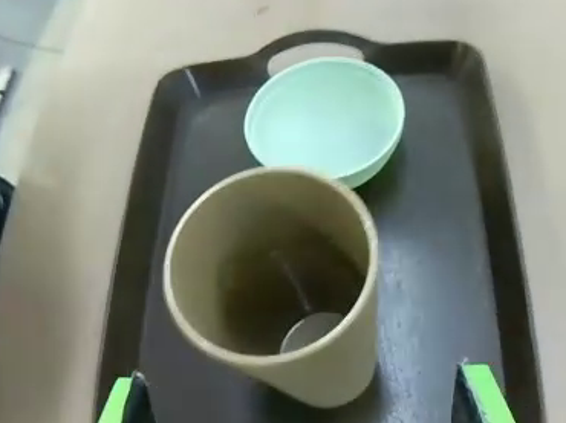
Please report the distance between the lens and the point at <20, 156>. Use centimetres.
182.2 cm

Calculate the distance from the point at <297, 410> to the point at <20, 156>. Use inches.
70.2 in

